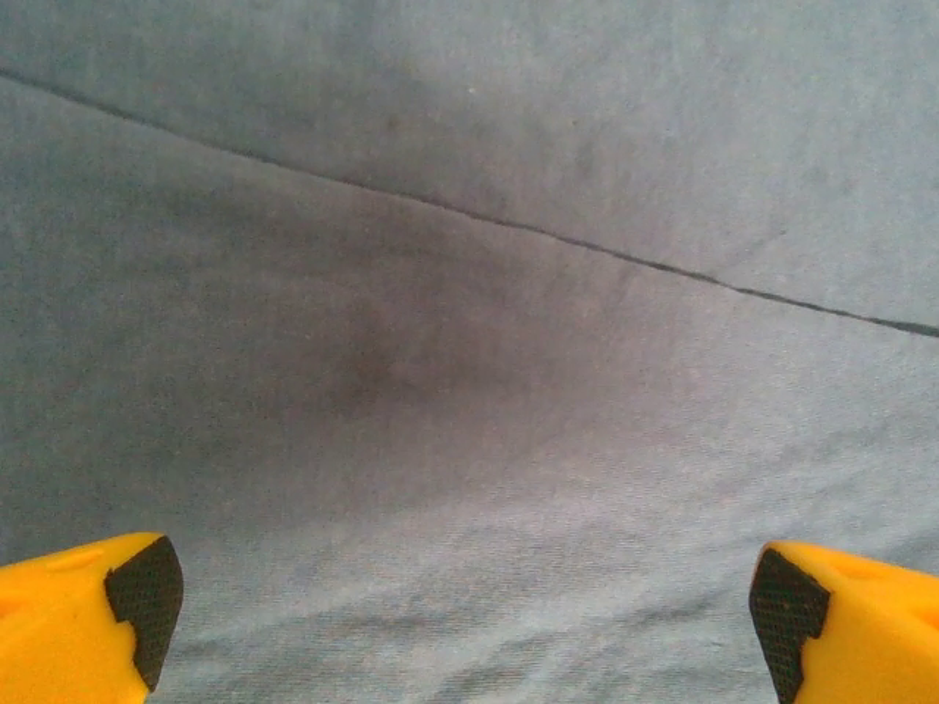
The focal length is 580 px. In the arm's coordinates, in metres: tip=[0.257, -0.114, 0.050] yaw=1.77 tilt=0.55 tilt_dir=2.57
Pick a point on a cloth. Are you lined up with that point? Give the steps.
Cloth: at (471, 321)
Spot straight below the gripper: (395, 497)
Gap right in the image ≈ 0.017 m
Gap up in the image ≈ 0.039 m
Image right, in the arm's axes = (cos(yaw), sin(yaw)) = (cos(1.77), sin(1.77)) = (-0.198, 0.980)
Image up, in the arm's axes = (-sin(yaw), cos(yaw)) = (-0.980, -0.198)
Move = gap right × image right + gap up × image up = 0.017 × (-0.198, 0.980) + 0.039 × (-0.980, -0.198) = (-0.042, 0.009) m
New position = tip + move = (0.257, -0.114) + (-0.042, 0.009) = (0.215, -0.105) m
Length of the move = √((-0.042)² + 0.009²) = 0.043 m
Lined up (within 0.02 m)? 0.043 ≥ 0.02, so no
